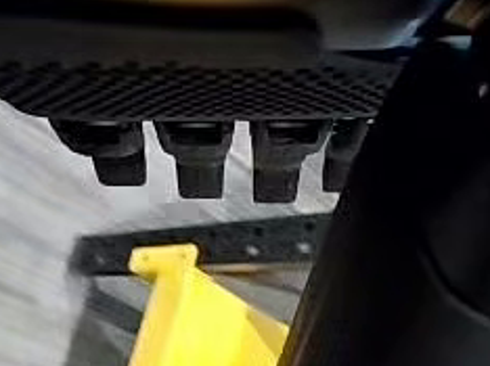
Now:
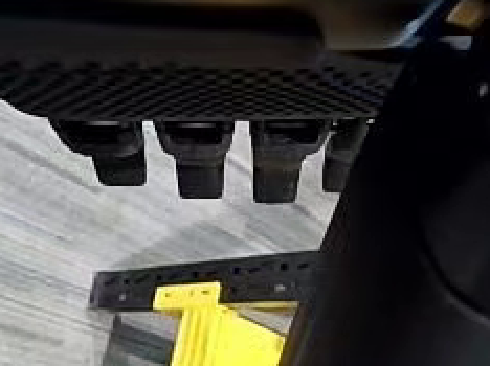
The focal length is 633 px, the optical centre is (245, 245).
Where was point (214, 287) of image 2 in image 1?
[190, 250]
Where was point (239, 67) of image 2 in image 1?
on the gripper
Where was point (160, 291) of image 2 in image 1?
[137, 254]
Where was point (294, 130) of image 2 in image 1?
on the gripper
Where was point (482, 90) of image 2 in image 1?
on the gripper
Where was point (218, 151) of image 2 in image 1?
on the gripper
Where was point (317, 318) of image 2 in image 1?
on the gripper
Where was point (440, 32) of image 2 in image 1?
on the gripper
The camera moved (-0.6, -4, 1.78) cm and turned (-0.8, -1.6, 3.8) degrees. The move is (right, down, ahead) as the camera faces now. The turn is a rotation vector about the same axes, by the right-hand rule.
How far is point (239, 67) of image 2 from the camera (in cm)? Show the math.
Match in image 1: it moves with the camera, so can't triangulate
Depth ≈ 7.3 cm
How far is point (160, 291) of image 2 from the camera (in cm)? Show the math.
Match in image 1: (137, 254)
Lens distortion: small
With the camera's turn undone = (137, 254) rotated by (0.8, 1.6, -3.8) degrees = (156, 252)
Shift in y = 252 − 291 = -39 px
Pixels from centre = 252 − 245 = 7 px
Depth = (focal length × move down − pixels from centre × move ahead) / shift = (633 × (-4) − 7 × 1.78) / (-39) = (-2532 − 12.46) / (-39) = -2544.46 / (-39) = 65.2 cm
